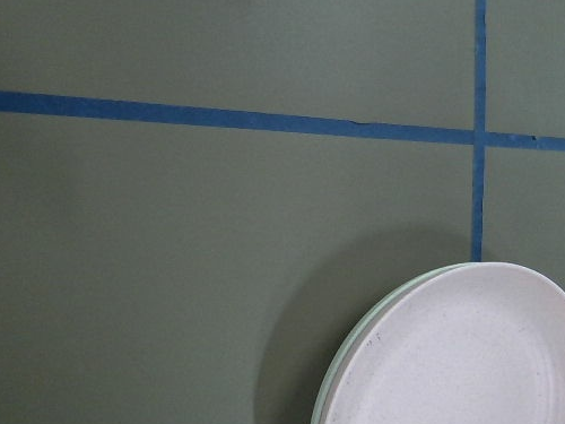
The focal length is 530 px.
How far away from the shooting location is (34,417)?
0.26m

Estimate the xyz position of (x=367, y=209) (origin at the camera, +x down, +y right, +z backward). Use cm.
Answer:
(-0.1, 5.4, -33.2)

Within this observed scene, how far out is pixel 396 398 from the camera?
32.5cm

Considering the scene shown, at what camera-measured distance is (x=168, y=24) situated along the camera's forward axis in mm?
284

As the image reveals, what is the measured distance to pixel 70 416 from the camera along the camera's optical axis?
0.27 m

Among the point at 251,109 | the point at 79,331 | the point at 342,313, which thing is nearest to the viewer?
the point at 79,331

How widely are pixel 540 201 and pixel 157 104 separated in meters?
0.28

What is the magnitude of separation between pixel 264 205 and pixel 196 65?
8.6cm

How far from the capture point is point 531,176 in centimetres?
38.3

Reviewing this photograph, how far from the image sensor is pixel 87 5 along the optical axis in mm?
269

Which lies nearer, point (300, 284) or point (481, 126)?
point (300, 284)

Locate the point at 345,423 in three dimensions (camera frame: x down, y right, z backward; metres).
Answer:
(0.126, 0.037, -0.309)

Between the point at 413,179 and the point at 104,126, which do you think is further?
the point at 413,179

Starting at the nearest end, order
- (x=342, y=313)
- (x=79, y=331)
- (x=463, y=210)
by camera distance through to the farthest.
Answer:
(x=79, y=331) < (x=342, y=313) < (x=463, y=210)

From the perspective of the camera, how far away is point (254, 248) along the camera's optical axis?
305 millimetres

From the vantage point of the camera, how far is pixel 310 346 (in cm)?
31.8

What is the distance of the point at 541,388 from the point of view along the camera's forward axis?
367 mm

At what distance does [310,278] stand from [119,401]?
0.416ft

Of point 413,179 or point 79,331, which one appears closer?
point 79,331

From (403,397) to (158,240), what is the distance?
0.18m

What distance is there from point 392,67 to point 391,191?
0.259 ft

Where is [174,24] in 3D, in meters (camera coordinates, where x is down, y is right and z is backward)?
(-0.101, -0.058, -0.285)

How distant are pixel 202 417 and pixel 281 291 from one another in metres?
0.08
